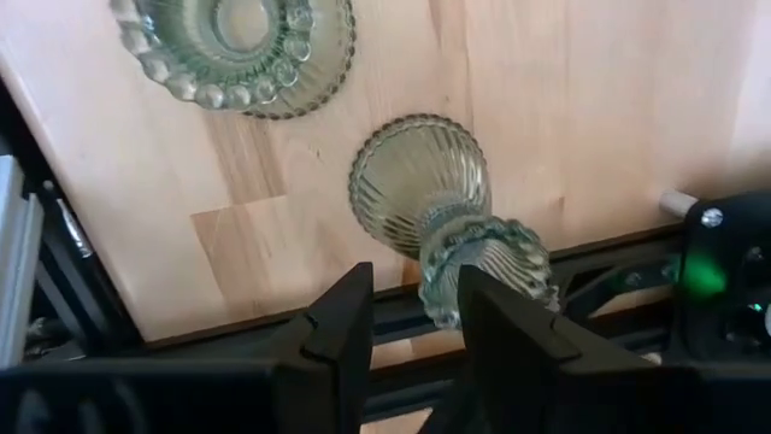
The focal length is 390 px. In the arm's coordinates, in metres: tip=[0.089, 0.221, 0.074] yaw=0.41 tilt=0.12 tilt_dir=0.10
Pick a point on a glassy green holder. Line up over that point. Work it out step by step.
Glassy green holder: pixel (418, 185)
Spot straight below the gripper: (392, 204)
Error right in the image ≈ 0.011 m
Error up in the image ≈ 0.007 m
Image right, in the arm's axes = (cos(yaw), sin(yaw)) = (cos(0.41), sin(0.41)) = (0.917, 0.399)
Image up, in the arm's axes = (-sin(yaw), cos(yaw)) = (-0.399, 0.917)
Move = error right × image right + error up × image up = 0.011 × (0.917, 0.399) + 0.007 × (-0.399, 0.917) = (0.007, 0.011) m
Goal = tip + move = (0.089, 0.221) + (0.007, 0.011) = (0.096, 0.232) m
Length of the move = √(0.007² + 0.011²) = 0.013 m
Lined up already (within 0.02 m)? 0.013 < 0.02, so yes
